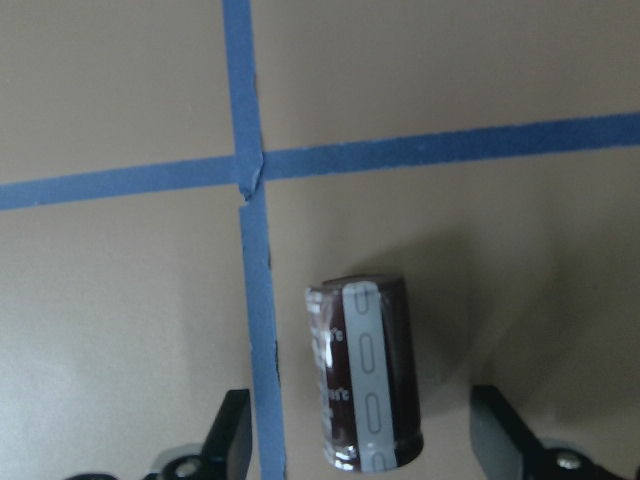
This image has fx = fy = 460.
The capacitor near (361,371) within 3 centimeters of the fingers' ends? no
